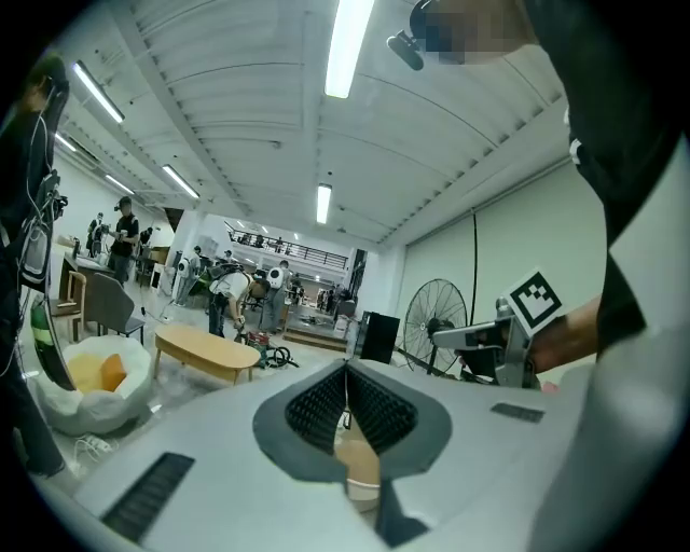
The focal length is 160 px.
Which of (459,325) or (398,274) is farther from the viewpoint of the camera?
(398,274)

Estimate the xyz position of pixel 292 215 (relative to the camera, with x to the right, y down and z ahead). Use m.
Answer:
(-1.296, -1.585, 3.883)

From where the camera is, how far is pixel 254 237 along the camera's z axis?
4966 mm

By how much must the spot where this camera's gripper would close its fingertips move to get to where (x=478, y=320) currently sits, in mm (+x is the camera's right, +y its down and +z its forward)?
(1468, 425, 1346)

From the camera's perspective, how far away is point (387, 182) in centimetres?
218.2

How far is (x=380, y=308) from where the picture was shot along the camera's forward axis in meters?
3.638

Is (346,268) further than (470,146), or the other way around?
(346,268)

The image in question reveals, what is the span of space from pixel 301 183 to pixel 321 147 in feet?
3.170

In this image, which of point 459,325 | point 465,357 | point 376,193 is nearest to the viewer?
point 465,357

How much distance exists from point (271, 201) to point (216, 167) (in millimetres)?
1370

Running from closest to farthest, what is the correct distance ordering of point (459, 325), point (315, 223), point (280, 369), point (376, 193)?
point (459, 325) → point (280, 369) → point (376, 193) → point (315, 223)

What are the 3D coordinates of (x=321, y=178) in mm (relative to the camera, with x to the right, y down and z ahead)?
(-354, -1605, 2384)

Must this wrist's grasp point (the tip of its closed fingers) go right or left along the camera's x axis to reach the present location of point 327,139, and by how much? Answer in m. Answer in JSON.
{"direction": "left", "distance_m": 0.209}

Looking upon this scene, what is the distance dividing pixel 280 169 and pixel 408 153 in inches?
76.83

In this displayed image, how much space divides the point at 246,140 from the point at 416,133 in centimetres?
221.8

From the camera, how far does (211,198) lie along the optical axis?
315.4cm

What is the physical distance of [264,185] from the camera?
109.88 inches

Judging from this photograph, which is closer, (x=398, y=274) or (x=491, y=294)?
(x=491, y=294)

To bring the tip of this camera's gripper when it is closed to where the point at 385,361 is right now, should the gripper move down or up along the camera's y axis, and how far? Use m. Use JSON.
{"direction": "down", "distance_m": 1.029}

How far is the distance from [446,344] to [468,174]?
7.607ft

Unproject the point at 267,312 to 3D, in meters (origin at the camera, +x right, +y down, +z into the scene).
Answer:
(-1.634, 0.755, 3.283)

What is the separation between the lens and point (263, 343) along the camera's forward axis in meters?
1.923

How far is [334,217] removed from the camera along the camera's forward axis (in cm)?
360.7

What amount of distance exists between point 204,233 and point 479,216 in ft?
20.851

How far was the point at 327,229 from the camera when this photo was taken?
14.097 feet

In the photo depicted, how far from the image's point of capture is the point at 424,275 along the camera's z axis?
263.7cm

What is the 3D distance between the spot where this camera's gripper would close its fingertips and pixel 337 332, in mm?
4154
